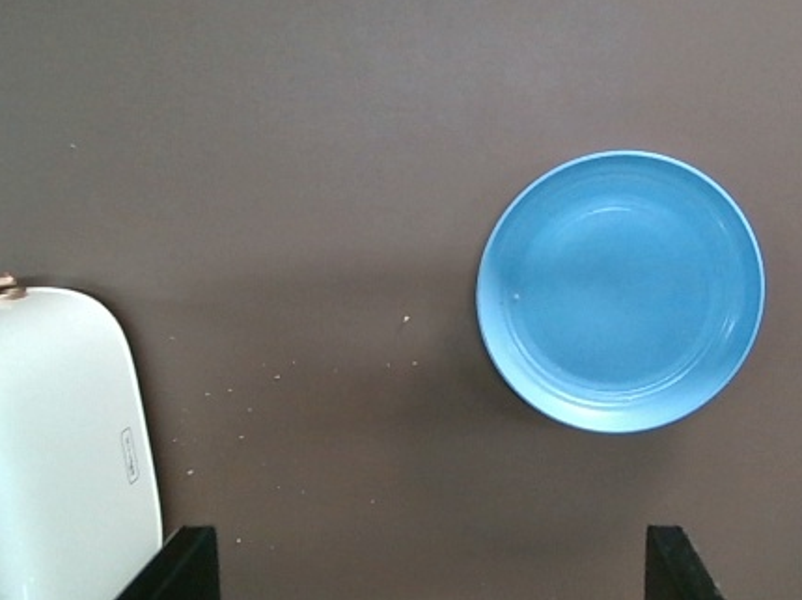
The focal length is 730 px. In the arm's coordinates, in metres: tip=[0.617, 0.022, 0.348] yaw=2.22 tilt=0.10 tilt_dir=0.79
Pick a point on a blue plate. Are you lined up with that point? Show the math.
Blue plate: pixel (622, 291)
Going straight down, the gripper lands at: (458, 260)
Offset right in the image ≈ 0.115 m
Offset up in the image ≈ -0.023 m
Image right, in the arm's axes = (cos(yaw), sin(yaw)) = (cos(2.22), sin(2.22)) = (-0.605, 0.797)
Image up, in the arm's axes = (-sin(yaw), cos(yaw)) = (-0.797, -0.605)
Move = offset right · image right + offset up · image up = 0.115 · (-0.605, 0.797) + (-0.023) · (-0.797, -0.605) = (-0.051, 0.106) m
Target = tip + move = (0.617, 0.022) + (-0.051, 0.106) = (0.566, 0.128) m
Length of the move = √((-0.051)² + 0.106²) = 0.118 m
Lined up (within 0.02 m)? 0.118 ≥ 0.02, so no
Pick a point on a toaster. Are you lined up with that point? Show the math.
Toaster: pixel (28, 435)
Going straight down, the gripper lands at: (458, 260)
Offset right in the image ≈ -0.230 m
Offset up in the image ≈ -0.065 m
Image right, in the arm's axes = (cos(yaw), sin(yaw)) = (cos(2.22), sin(2.22)) = (-0.605, 0.797)
Image up, in the arm's axes = (-sin(yaw), cos(yaw)) = (-0.797, -0.605)
Move = offset right · image right + offset up · image up = -0.230 · (-0.605, 0.797) + (-0.065) · (-0.797, -0.605) = (0.191, -0.144) m
Target = tip + move = (0.617, 0.022) + (0.191, -0.144) = (0.808, -0.122) m
Length of the move = √(0.191² + (-0.144)²) = 0.239 m
Lined up (within 0.02 m)? 0.239 ≥ 0.02, so no
